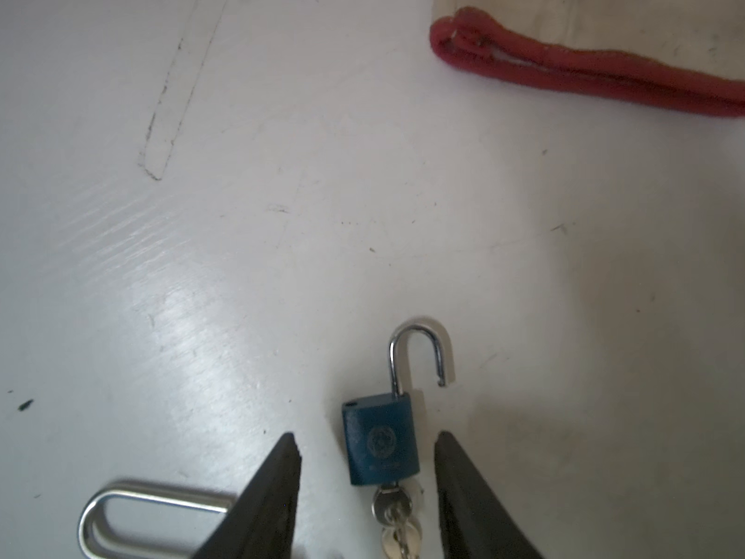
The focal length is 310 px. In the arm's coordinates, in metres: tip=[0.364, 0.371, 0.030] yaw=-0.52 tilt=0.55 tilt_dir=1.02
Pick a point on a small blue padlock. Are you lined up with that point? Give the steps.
Small blue padlock: pixel (379, 427)
Spot straight below the gripper: (363, 434)
Error right in the image: about 0.005 m
Error up in the image: about 0.002 m
Image right, in the arm's axes = (cos(yaw), sin(yaw)) = (cos(-0.52), sin(-0.52)) = (0.868, -0.497)
Image up, in the arm's axes = (-sin(yaw), cos(yaw)) = (0.497, 0.868)
Move = error right * image right + error up * image up = 0.005 * (0.868, -0.497) + 0.002 * (0.497, 0.868) = (0.005, -0.001) m
New position = tip + move = (0.364, 0.371) + (0.005, -0.001) = (0.369, 0.370) m
Distance to move = sqrt(0.005^2 + (-0.001)^2) = 0.005 m
Lined up (within 0.02 m)? 0.005 < 0.02, so yes
